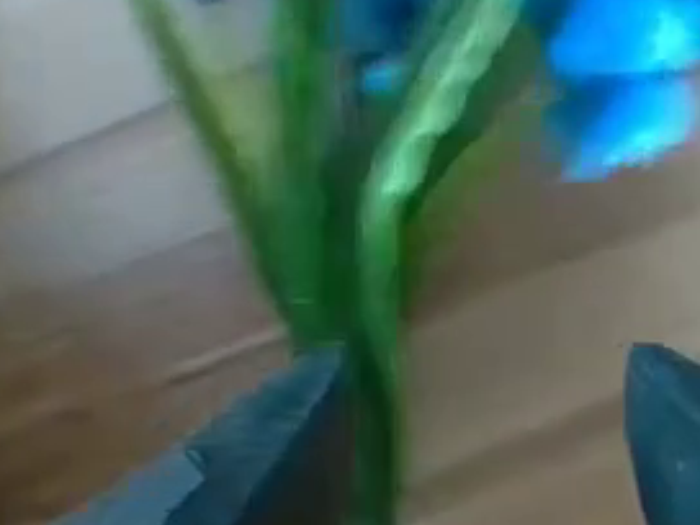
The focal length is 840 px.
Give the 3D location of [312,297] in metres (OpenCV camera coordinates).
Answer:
(-0.008, 0.007, 0.182)

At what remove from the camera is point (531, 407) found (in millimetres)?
188

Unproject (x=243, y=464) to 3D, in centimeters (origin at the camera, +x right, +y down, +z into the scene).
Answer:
(-0.9, 1.7, 7.1)

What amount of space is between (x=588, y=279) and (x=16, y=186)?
0.419 feet

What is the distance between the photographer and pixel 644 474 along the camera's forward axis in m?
0.094

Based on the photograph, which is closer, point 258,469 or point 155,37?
point 258,469

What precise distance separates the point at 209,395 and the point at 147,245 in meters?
0.036

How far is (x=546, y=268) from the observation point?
7.28 inches

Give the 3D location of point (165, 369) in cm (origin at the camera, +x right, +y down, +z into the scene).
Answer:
(-4.0, 2.4, 19.0)

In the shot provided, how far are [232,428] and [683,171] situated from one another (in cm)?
13.9

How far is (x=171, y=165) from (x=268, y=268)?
0.102ft

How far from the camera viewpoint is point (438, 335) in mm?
187

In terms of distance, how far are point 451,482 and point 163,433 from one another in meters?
0.066

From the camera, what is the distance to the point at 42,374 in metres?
0.191

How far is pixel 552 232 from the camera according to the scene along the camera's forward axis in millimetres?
184

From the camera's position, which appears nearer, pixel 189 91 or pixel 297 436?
pixel 297 436

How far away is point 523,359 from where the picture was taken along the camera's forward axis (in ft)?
0.613

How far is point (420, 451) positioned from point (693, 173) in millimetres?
88

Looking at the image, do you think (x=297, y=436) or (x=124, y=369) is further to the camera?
(x=124, y=369)

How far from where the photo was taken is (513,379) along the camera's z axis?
0.614 feet

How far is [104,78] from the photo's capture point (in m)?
0.185
